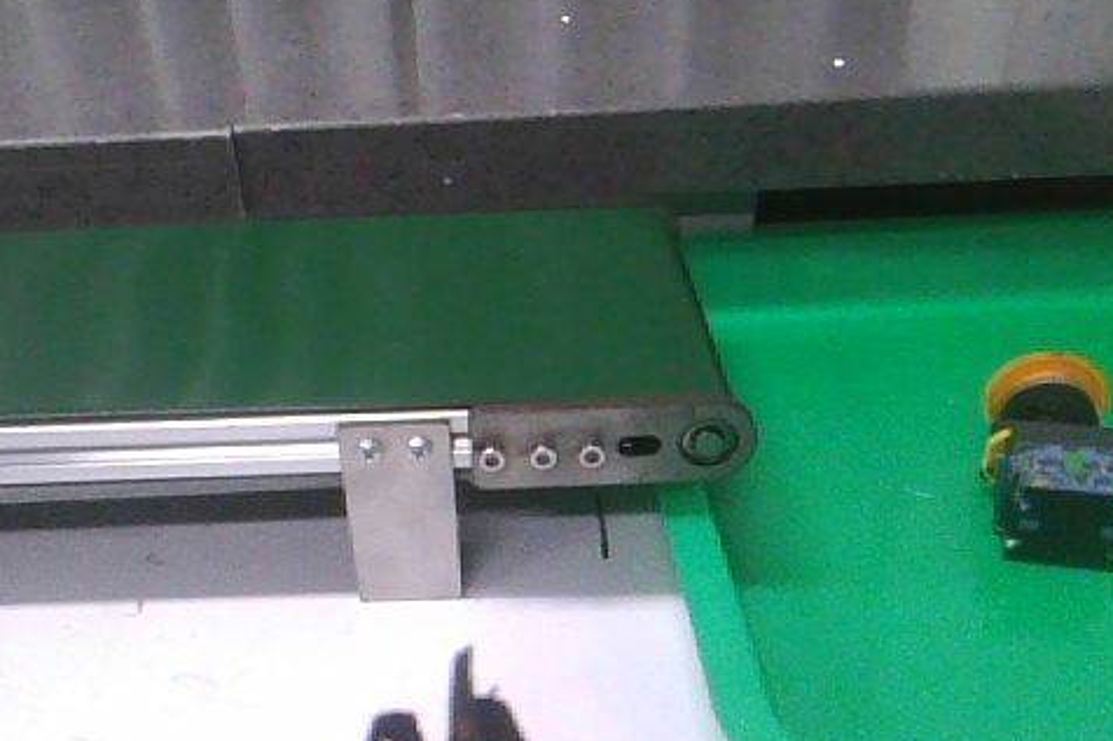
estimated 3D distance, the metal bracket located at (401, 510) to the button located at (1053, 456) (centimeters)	21
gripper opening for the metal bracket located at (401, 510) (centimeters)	3
